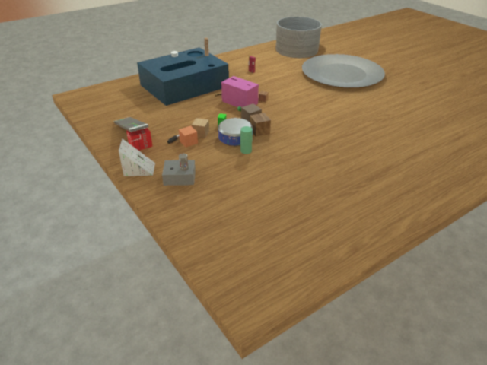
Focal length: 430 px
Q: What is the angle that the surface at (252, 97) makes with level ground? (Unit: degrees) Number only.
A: 90
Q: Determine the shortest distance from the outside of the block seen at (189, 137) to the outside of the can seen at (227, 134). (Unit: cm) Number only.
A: 5.3
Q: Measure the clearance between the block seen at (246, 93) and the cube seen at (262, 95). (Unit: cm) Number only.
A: 1.5
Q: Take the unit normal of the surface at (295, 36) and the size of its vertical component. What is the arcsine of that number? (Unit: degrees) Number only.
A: 0
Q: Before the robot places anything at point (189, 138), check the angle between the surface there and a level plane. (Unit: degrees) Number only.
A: 89
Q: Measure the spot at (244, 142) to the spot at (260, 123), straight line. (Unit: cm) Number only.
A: 9.2
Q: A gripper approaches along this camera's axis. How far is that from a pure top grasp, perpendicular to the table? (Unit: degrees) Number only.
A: 52
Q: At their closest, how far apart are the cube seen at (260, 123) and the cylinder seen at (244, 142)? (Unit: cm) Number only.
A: 5.6
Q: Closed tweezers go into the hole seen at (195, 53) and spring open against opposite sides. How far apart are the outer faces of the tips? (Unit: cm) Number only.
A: 4.9
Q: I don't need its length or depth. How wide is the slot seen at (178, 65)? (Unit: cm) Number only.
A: 3.9
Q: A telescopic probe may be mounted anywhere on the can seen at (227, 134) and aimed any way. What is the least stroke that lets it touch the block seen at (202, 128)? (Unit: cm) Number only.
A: 3.0
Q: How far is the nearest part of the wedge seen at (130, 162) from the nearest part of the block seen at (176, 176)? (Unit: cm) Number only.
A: 2.8
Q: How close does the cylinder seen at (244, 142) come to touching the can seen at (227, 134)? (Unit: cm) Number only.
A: 0.9
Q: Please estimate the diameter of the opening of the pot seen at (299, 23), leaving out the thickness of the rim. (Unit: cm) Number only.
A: 14.8
